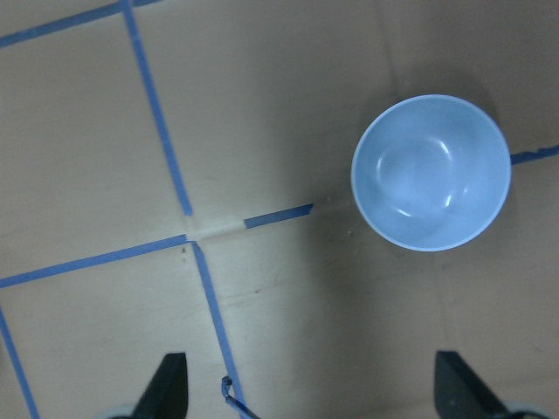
Q: distance from the point at (483, 74) to the point at (492, 64) (mm)? Return JSON.
A: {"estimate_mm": 12}
Q: What's the camera depth reading for the point at (375, 240) (mm)? Return JSON.
A: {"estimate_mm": 418}
Q: How far away from the viewer does the point at (483, 74) sit (mm)? Return JSON.
A: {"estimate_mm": 390}
